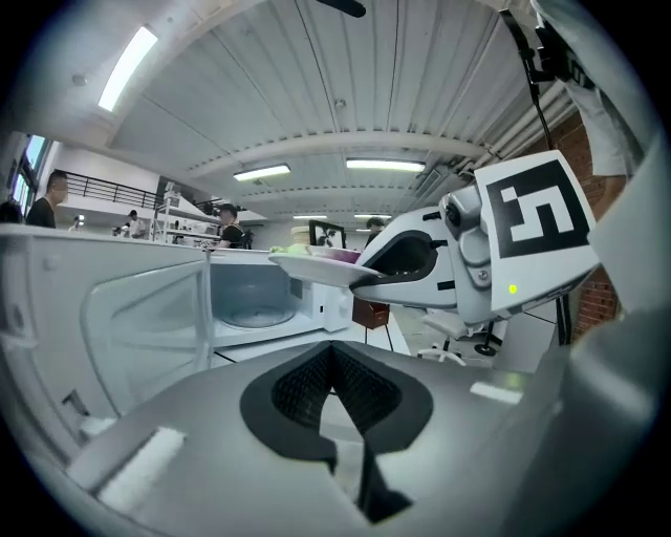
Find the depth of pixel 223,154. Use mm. 2064
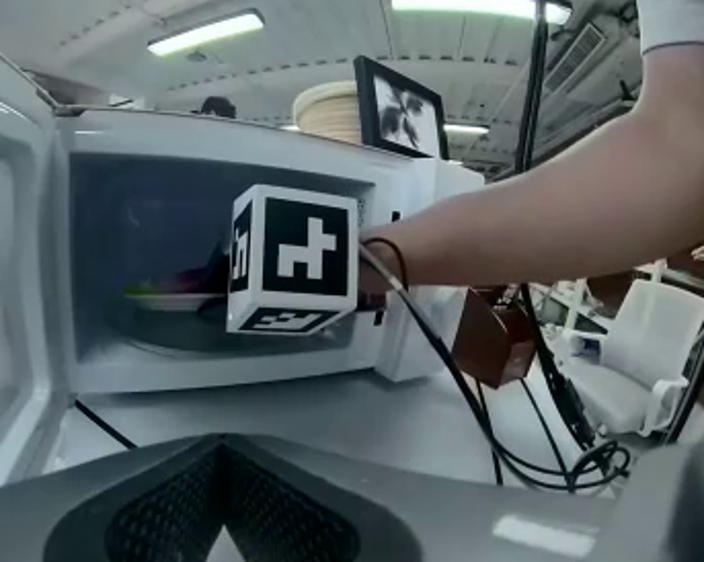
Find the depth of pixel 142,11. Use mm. 1707
